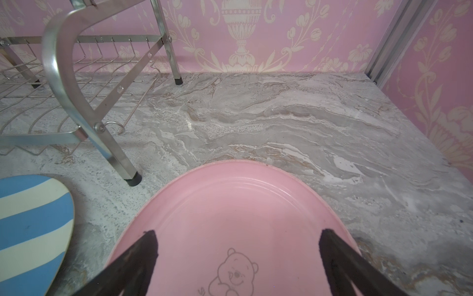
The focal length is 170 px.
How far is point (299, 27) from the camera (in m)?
0.358
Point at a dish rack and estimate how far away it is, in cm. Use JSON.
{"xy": [50, 77], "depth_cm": 12.1}
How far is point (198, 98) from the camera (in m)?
0.326
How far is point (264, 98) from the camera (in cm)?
32.3
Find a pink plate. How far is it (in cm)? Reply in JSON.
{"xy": [237, 219], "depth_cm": 17.8}
